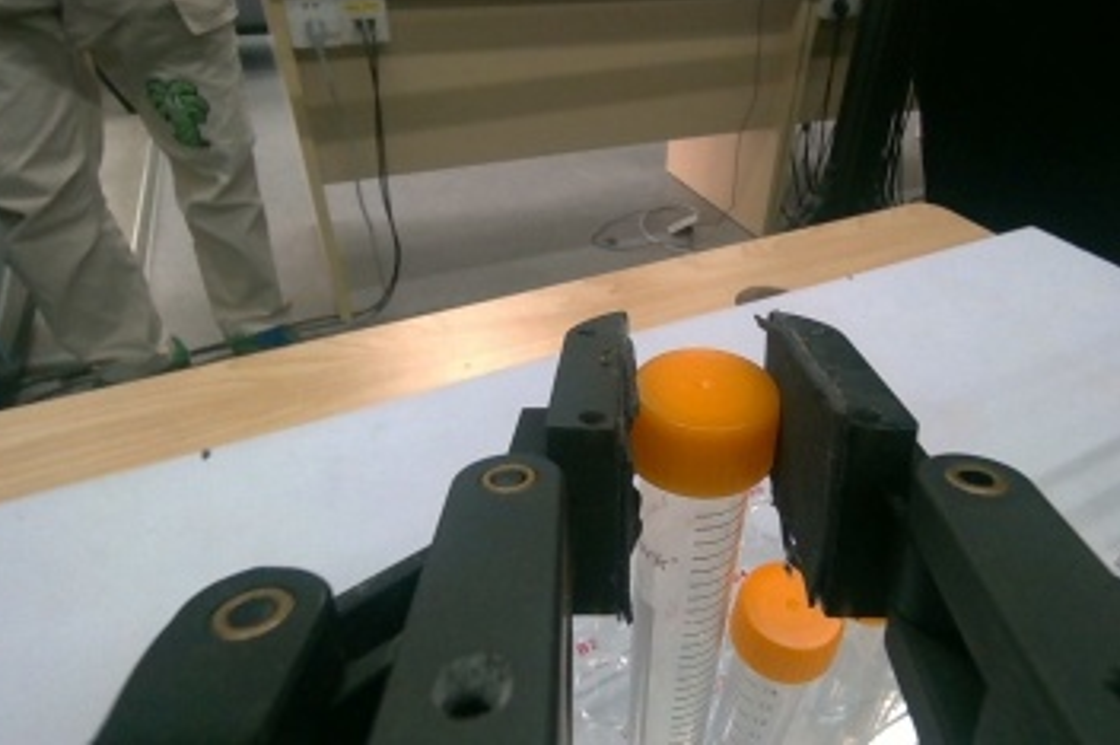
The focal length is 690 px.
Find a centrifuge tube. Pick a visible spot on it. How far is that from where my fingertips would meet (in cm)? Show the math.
Where the fingertips would meet: at (684, 408), depth ≈ 11.4 cm
Centrifuge tube: at (784, 631), depth ≈ 12.7 cm
Forward = object depth - fingertip depth = 12.7 - 11.4 = 1.3 cm
Right of the fingertips ≈ 2.0 cm
Down from the fingertips ≈ 4.2 cm
Total distance = sqrt(forward^2 + right^2 + down^2) = sqrt(1.3^2 + 2.0^2 + 4.2^2) = 4.8 cm
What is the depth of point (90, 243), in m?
1.09
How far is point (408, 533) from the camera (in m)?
0.29
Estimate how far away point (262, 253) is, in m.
1.30
